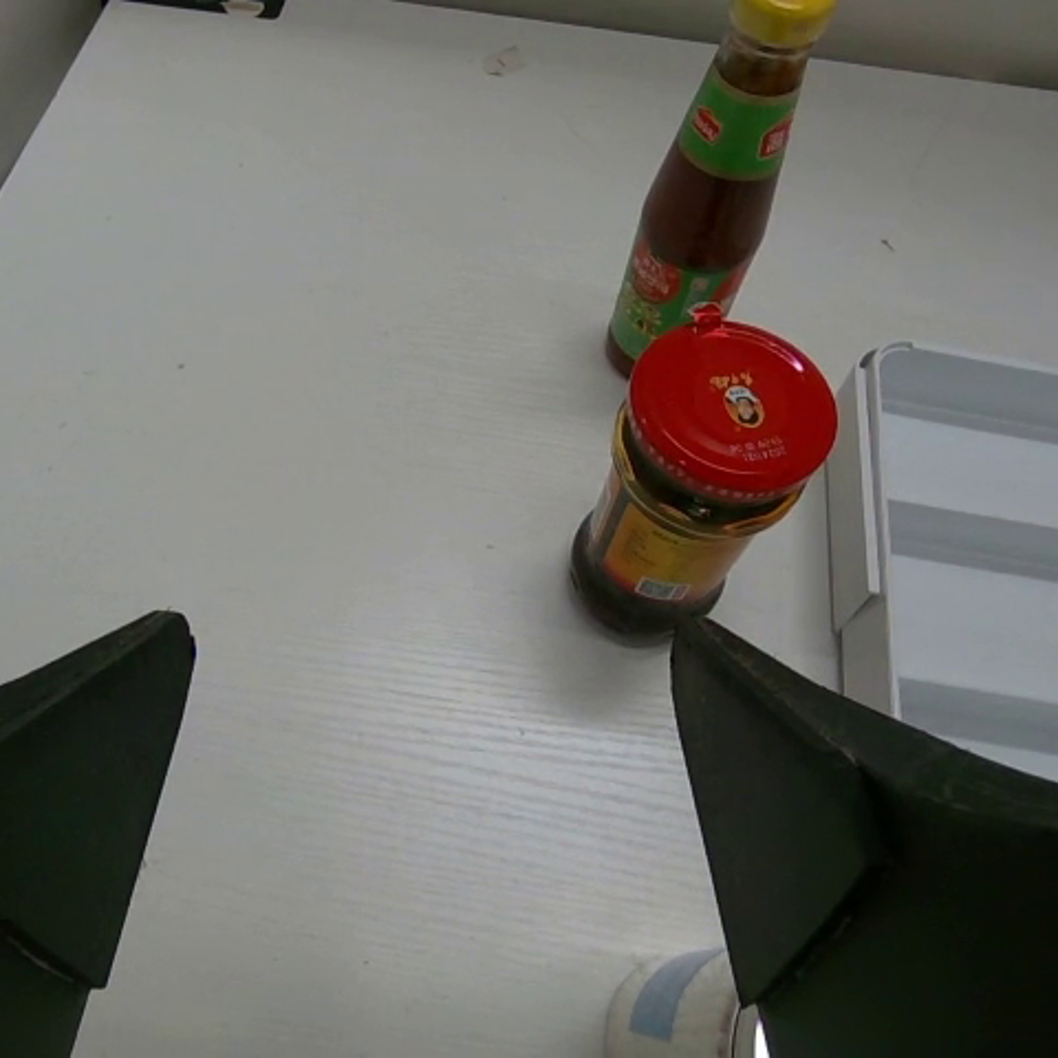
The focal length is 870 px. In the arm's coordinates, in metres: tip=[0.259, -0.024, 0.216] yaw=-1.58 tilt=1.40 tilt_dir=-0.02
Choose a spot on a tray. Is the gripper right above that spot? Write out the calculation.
Tray: pixel (1006, 494)
Where the gripper would land: (403, 847)
Gap right in the picture ≈ 0.279 m
Gap up in the picture ≈ 0.162 m
Picture right, in the arm's axes = (cos(yaw), sin(yaw)) = (cos(-1.58), sin(-1.58)) = (-0.009, -1.000)
Picture up, in the arm's axes = (-sin(yaw), cos(yaw)) = (1.000, -0.009)
Move = gap right × picture right + gap up × picture up = 0.279 × (-0.009, -1.000) + 0.162 × (1.000, -0.009) = (0.159, -0.280) m
New position = tip + move = (0.259, -0.024) + (0.159, -0.280) = (0.418, -0.304) m
Distance to move = √(0.159² + (-0.280)²) = 0.322 m
Lined up (within 0.02 m)? 0.322 ≥ 0.02, so no
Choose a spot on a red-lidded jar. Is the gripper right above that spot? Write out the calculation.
Red-lidded jar: pixel (726, 419)
Where the gripper would land: (403, 847)
Gap right in the picture ≈ 0.091 m
Gap up in the picture ≈ 0.103 m
Picture right, in the arm's axes = (cos(yaw), sin(yaw)) = (cos(-1.58), sin(-1.58)) = (-0.009, -1.000)
Picture up, in the arm's axes = (-sin(yaw), cos(yaw)) = (1.000, -0.009)
Move = gap right × picture right + gap up × picture up = 0.091 × (-0.009, -1.000) + 0.103 × (1.000, -0.009) = (0.102, -0.092) m
New position = tip + move = (0.259, -0.024) + (0.102, -0.092) = (0.361, -0.116) m
Distance to move = √(0.102² + (-0.092)²) = 0.137 m
Lined up (within 0.02 m)? 0.137 ≥ 0.02, so no
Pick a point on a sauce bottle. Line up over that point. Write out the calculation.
Sauce bottle: pixel (717, 181)
Where the gripper would land: (403, 847)
Gap right in the picture ≈ 0.109 m
Gap up in the picture ≈ 0.224 m
Picture right, in the arm's axes = (cos(yaw), sin(yaw)) = (cos(-1.58), sin(-1.58)) = (-0.009, -1.000)
Picture up, in the arm's axes = (-sin(yaw), cos(yaw)) = (1.000, -0.009)
Move = gap right × picture right + gap up × picture up = 0.109 × (-0.009, -1.000) + 0.224 × (1.000, -0.009) = (0.223, -0.111) m
New position = tip + move = (0.259, -0.024) + (0.223, -0.111) = (0.482, -0.135) m
Distance to move = √(0.223² + (-0.111)²) = 0.249 m
Lined up to begin with (within 0.02 m)? 0.249 ≥ 0.02, so no
